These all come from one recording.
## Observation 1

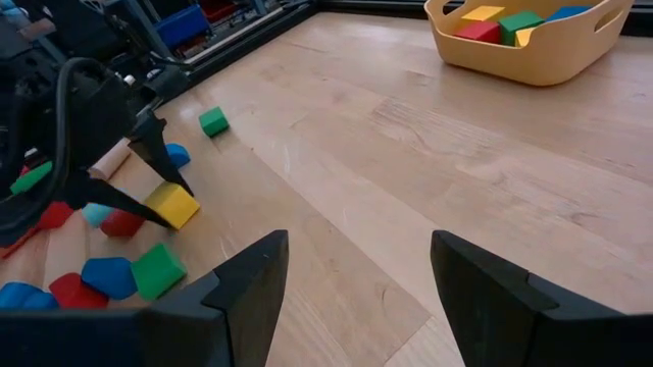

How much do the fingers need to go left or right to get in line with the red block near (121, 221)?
0.208 m to the left
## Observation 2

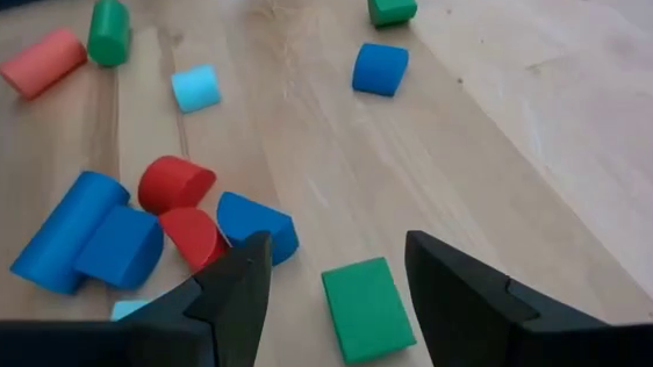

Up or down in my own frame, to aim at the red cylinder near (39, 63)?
Up
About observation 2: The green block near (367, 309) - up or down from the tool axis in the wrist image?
Down
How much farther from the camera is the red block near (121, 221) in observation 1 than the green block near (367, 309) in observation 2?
0.161 m
